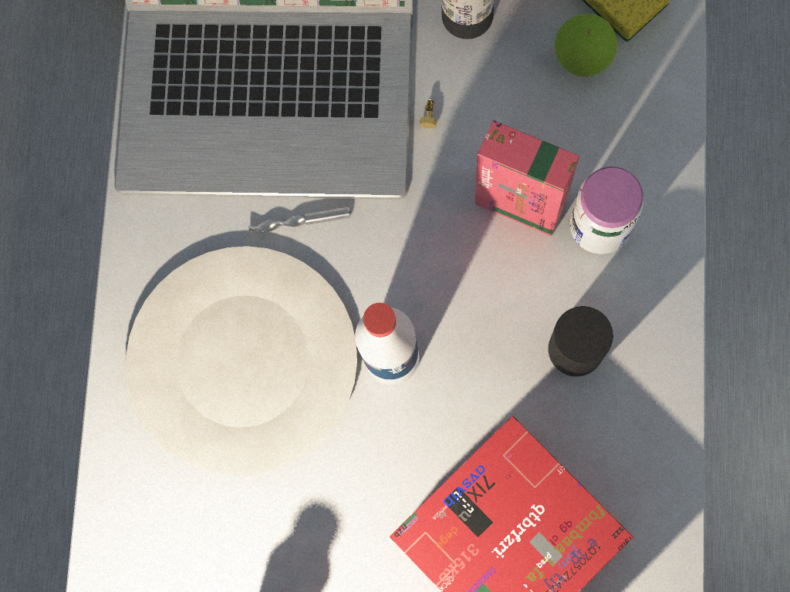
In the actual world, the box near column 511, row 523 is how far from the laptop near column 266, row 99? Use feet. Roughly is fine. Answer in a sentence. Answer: They're about 2ft apart.
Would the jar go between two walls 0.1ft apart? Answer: nope
